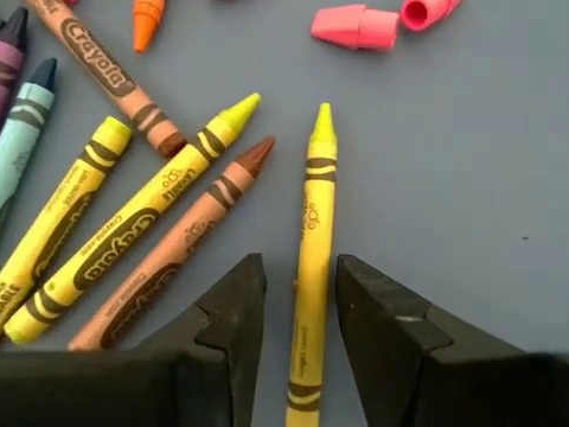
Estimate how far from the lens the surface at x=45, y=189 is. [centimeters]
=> 10.5 cm from the camera.
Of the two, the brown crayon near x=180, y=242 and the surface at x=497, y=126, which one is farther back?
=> It would be the surface at x=497, y=126.
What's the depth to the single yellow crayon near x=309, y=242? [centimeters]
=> The camera is 10.6 cm from the single yellow crayon near x=309, y=242.
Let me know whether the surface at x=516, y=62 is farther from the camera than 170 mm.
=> nope
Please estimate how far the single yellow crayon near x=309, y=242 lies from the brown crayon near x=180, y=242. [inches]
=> I'd say 1.4 in.
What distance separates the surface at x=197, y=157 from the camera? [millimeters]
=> About 105 mm from the camera.
